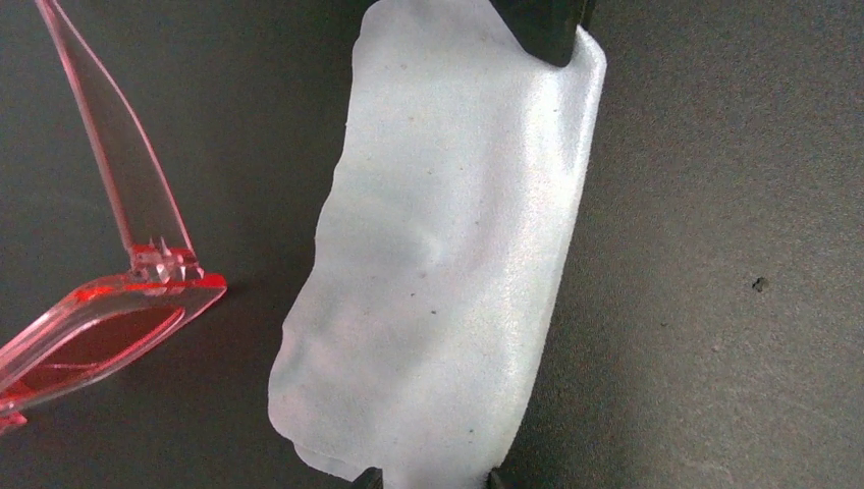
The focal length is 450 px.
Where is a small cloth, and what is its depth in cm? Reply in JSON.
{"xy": [403, 374], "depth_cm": 11.2}
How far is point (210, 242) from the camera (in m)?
0.14
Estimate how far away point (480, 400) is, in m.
0.11
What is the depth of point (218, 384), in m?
0.13
